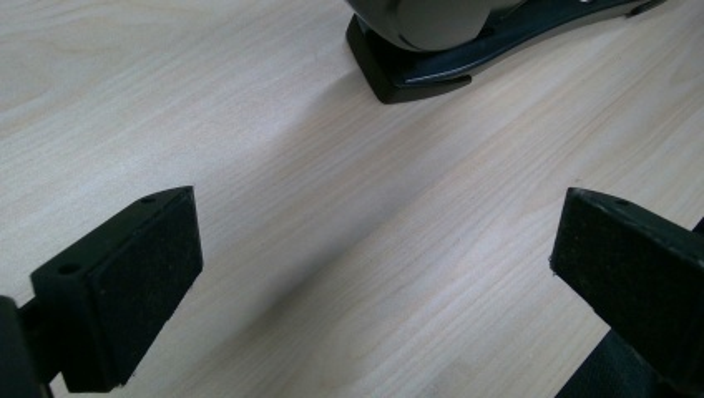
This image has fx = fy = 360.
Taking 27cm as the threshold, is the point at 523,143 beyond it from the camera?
No.
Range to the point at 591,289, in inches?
3.3in.
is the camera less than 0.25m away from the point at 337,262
Yes.
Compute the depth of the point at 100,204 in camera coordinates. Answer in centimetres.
13.8cm.
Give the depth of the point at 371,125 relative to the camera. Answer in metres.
0.170m.
